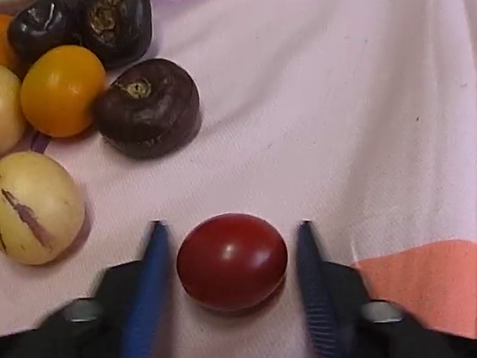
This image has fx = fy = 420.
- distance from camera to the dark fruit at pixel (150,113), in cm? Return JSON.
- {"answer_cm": 15.0}
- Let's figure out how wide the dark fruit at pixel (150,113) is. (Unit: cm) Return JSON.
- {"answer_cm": 3.9}
